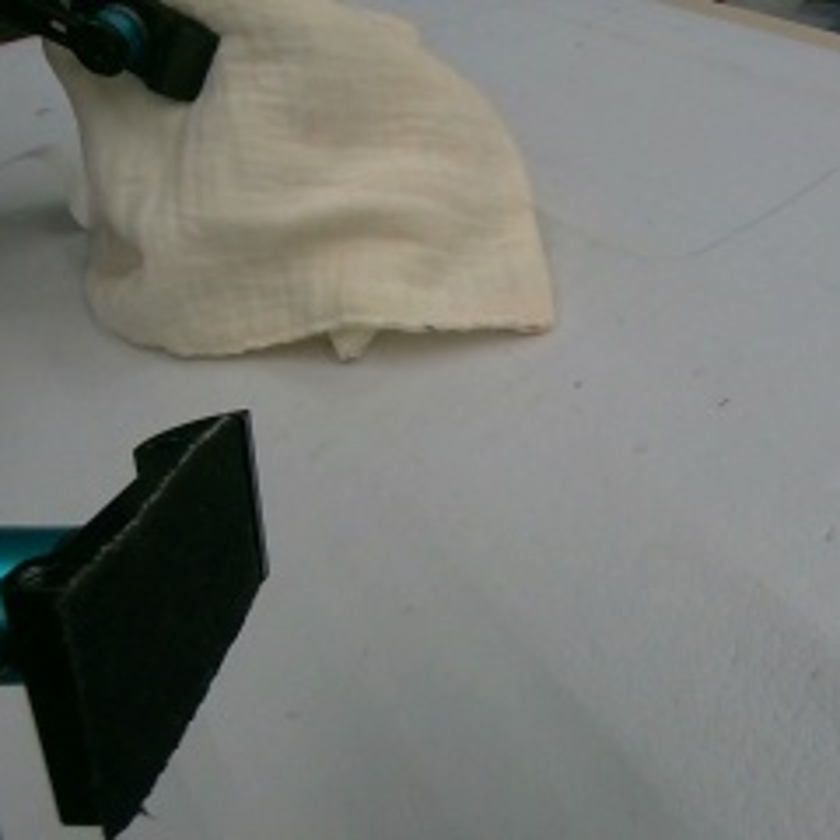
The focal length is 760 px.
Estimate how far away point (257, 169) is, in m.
0.24
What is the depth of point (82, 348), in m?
0.26
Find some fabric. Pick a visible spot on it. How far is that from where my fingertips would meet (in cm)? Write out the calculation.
Where the fingertips would meet: pixel (552, 463), depth: about 11.2 cm
Fabric: pixel (309, 204), depth: about 24.5 cm
Ahead = object depth - fingertip depth = 24.5 - 11.2 = 13.3 cm
Right of the fingertips: about -6.8 cm
Down from the fingertips: about -7.5 cm
Total distance = sqrt(ahead^2 + right^2 + down^2) = sqrt(13.3^2 + (-6.8)^2 + (-7.5)^2) = 16.7 cm
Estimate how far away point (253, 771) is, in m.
0.16
